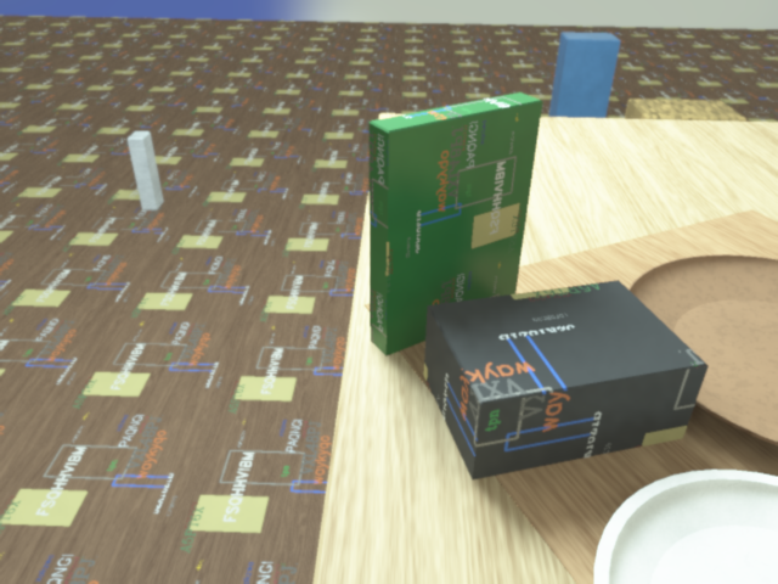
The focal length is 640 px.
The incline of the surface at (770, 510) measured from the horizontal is 23°.
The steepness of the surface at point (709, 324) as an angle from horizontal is 0°.
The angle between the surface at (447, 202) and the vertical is 0°.
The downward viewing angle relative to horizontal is 33°.
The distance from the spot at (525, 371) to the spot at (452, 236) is 3.6 in.
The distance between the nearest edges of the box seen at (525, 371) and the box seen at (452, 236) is 0.9 in.
